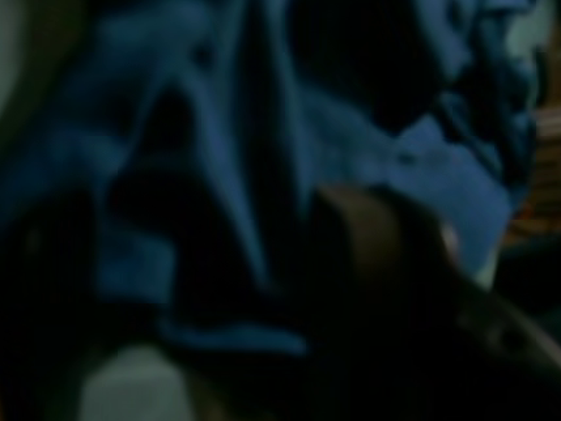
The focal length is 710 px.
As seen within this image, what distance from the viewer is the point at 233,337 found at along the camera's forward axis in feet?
0.585

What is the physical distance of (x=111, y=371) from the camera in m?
0.148

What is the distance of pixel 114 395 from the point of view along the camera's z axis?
14.8cm

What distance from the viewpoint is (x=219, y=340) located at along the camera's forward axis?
0.176 m

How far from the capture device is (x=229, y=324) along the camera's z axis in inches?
6.96

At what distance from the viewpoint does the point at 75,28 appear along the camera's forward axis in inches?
6.02
